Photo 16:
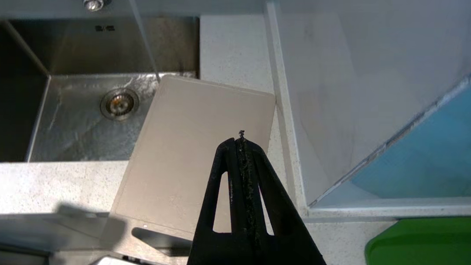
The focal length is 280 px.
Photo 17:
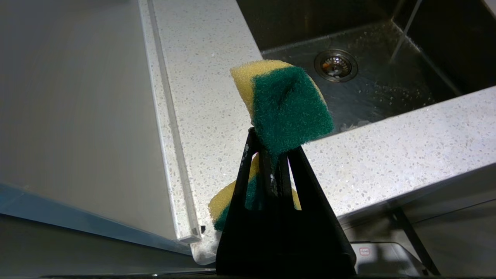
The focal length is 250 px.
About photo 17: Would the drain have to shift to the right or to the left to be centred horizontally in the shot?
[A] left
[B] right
A
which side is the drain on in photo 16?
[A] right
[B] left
B
